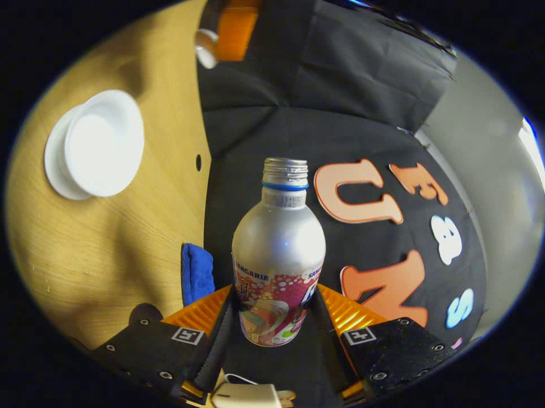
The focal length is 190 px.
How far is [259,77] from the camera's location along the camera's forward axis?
23.03 inches

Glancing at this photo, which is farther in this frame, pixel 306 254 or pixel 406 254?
pixel 406 254

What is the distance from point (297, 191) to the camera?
0.311ft

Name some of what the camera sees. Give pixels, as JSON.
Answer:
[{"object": "tilted silver aluminium water bottle", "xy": [279, 249]}, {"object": "open white teacup", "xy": [104, 142]}]

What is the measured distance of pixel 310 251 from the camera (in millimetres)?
93

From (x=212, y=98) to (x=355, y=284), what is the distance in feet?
2.868

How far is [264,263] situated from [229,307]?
0.053 meters

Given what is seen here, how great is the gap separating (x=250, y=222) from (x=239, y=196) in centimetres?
45.2

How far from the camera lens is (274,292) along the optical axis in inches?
3.65

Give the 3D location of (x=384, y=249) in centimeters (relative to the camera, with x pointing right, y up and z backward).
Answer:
(34.6, -15.6, -47.2)

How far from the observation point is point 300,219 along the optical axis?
9.6 cm

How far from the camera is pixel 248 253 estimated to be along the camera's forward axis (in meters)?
0.093

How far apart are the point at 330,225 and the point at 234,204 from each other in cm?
29.4

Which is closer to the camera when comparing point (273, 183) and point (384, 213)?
point (273, 183)

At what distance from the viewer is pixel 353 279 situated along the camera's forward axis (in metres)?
0.424

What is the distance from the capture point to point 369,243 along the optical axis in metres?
0.484

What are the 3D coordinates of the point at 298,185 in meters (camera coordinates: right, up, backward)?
(0.014, 0.011, -0.094)

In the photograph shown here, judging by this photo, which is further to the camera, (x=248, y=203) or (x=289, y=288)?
(x=248, y=203)
